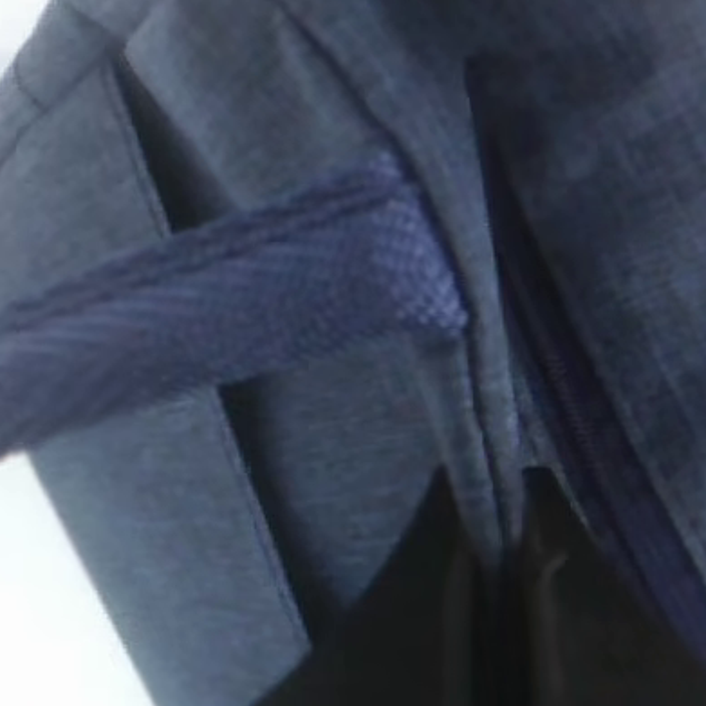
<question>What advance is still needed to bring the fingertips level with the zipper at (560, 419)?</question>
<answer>Approximately 22 millimeters</answer>
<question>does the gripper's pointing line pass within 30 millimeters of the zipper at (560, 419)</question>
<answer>Yep</answer>
